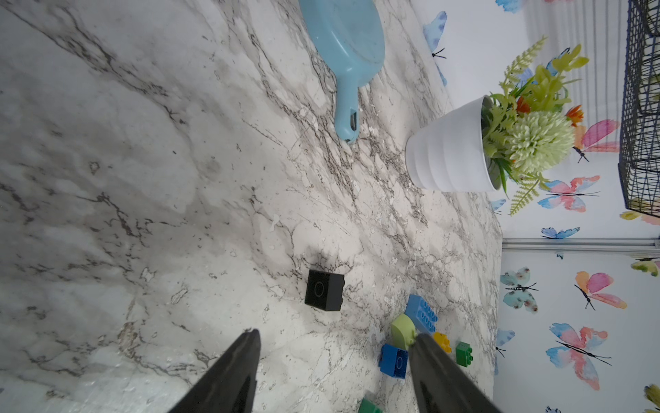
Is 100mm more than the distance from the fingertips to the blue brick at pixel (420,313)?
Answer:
No
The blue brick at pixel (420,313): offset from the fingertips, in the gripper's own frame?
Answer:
131mm right, 197mm down, 182mm forward
